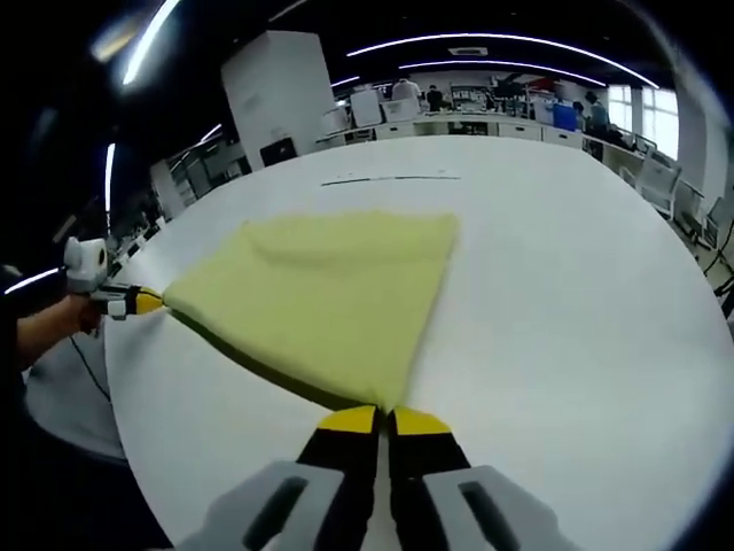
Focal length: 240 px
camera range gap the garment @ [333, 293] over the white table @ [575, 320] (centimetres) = 6.0
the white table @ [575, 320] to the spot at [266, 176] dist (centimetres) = 111.0
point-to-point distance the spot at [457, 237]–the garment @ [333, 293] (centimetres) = 12.9
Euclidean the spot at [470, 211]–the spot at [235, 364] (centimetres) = 28.6
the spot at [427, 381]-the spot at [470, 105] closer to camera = spot at [427, 381]
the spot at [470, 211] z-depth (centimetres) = 26.1
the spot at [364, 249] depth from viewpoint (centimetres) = 22.0
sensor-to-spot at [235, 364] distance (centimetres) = 15.8
